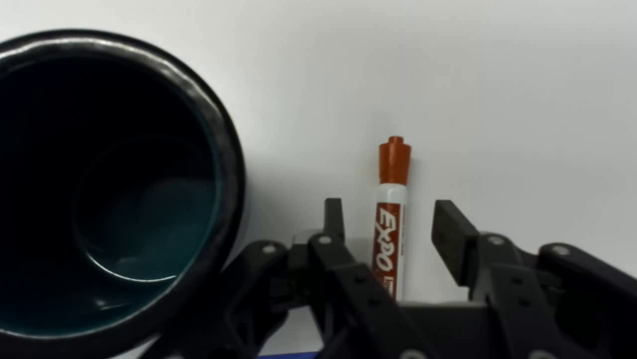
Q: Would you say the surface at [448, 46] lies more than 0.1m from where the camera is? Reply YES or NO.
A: YES
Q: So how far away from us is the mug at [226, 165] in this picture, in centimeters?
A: 12
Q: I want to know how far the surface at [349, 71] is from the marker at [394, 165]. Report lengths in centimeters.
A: 7
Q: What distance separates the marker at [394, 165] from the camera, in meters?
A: 0.21
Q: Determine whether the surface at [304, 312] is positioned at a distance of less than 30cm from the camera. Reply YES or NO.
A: YES
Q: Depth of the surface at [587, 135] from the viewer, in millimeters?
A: 245
